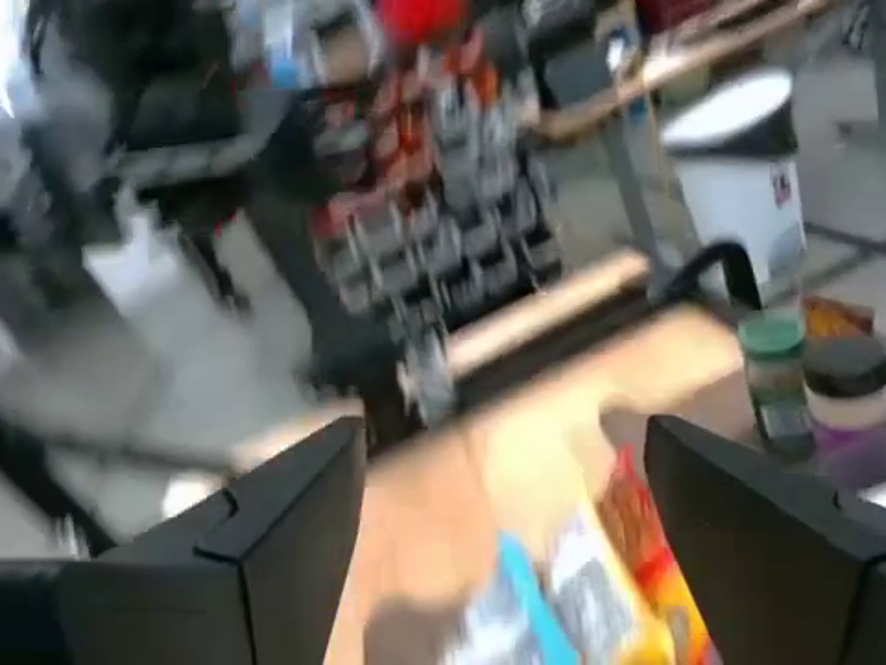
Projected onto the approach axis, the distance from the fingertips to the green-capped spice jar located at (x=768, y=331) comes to 291 mm.
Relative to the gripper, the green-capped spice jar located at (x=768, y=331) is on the right.
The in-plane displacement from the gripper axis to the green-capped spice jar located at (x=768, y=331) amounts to 212 mm right and 86 mm down.
